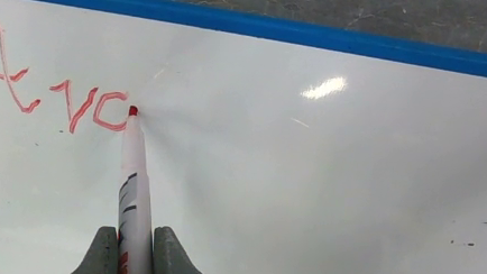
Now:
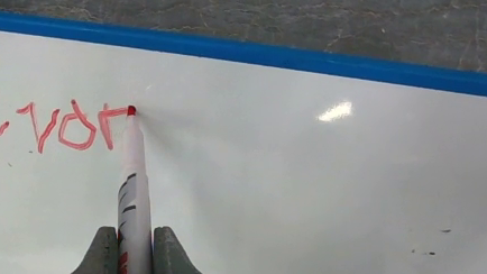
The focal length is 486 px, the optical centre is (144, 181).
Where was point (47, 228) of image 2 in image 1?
[72, 210]
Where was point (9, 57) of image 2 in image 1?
[49, 30]
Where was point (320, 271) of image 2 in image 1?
[353, 256]
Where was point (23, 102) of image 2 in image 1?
[57, 79]
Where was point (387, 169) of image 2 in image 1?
[440, 155]
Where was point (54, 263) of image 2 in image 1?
[75, 246]
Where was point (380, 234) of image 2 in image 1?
[422, 220]
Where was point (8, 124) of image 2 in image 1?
[39, 101]
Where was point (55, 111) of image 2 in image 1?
[93, 90]
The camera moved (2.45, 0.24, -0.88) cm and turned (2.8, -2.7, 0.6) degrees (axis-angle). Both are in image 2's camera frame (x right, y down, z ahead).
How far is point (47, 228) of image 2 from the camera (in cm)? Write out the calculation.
In image 1: (72, 210)
Lens distortion: small
Without the rotation = (72, 210) rotated by (-2.8, 2.7, -0.6) degrees = (95, 234)
Parallax in x = 95 − 47 = 48 px
Pixels from centre = 95 − 144 = -49 px
Depth = (focal length × move right − pixels from centre × move ahead) ÷ parallax = (486 × 2.45 − (-49) × (-0.88)) ÷ 48 = (1190.7 − 43.12) ÷ 48 = 1147.58 ÷ 48 = 23.9 cm
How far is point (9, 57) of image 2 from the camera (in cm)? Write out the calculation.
In image 1: (49, 30)
Lens distortion: small
Without the rotation = (49, 30) rotated by (-2.8, 2.7, -0.6) degrees = (72, 58)
Parallax in x = 72 − 9 = 63 px
Pixels from centre = 72 − 144 = -72 px
Depth = (focal length × move right − pixels from centre × move ahead) ÷ parallax = (486 × 2.45 − (-72) × (-0.88)) ÷ 63 = (1190.7 − 63.36) ÷ 63 = 1127.34 ÷ 63 = 17.9 cm
